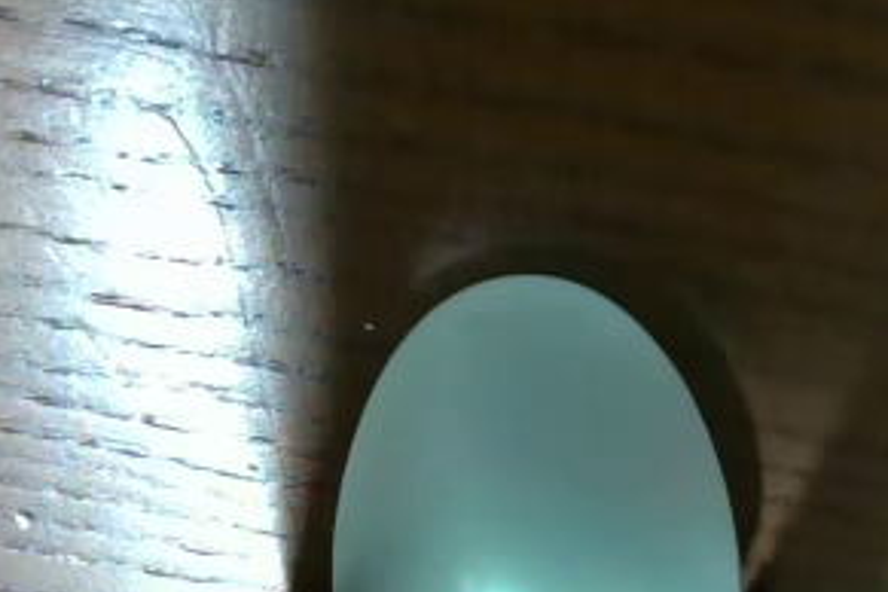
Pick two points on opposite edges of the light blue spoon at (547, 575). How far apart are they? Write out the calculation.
Physical size ≈ 3.4 cm
Edge pixels: (337, 575), (736, 575)
Apparent size = 736 − 337 = 399 px
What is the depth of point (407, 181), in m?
0.069
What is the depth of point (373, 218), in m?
0.071
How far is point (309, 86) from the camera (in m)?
0.065
